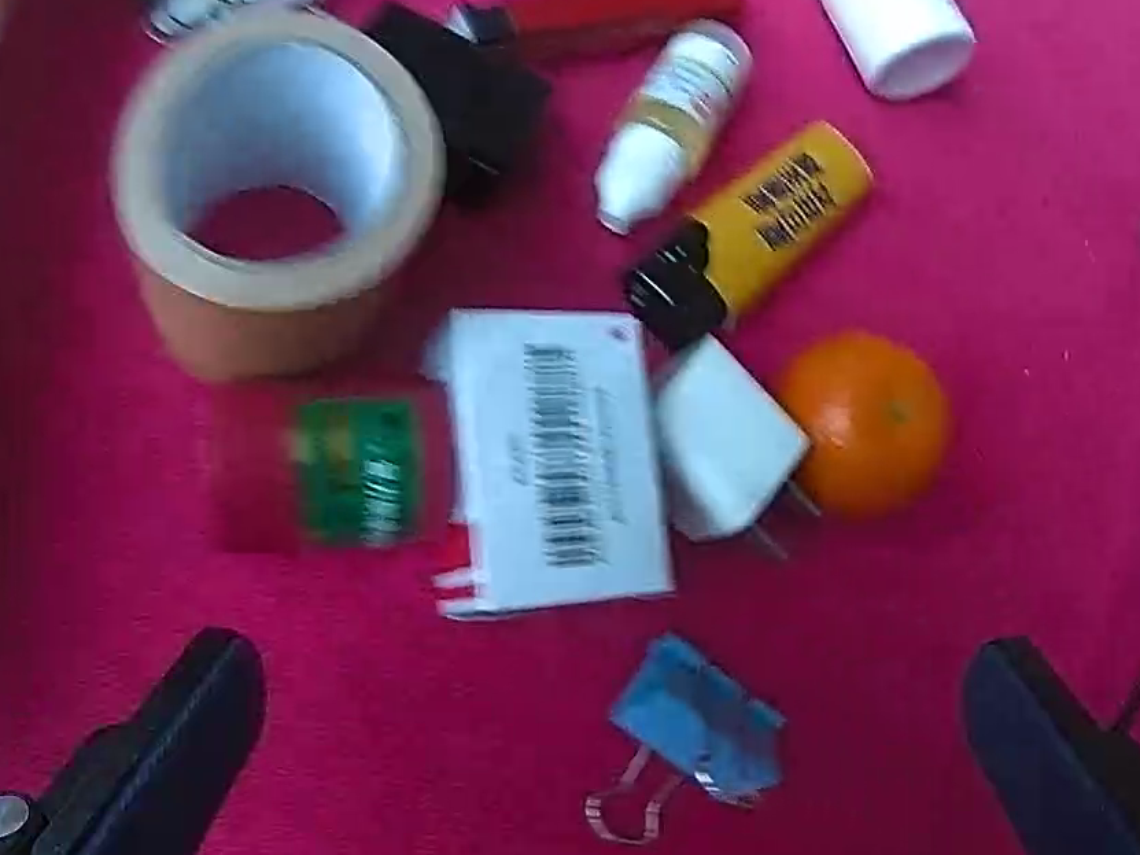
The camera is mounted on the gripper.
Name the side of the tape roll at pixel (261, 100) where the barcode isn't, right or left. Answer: left
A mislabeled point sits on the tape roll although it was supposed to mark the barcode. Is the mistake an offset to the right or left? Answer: left
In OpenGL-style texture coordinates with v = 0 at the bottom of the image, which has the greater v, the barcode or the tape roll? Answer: the tape roll
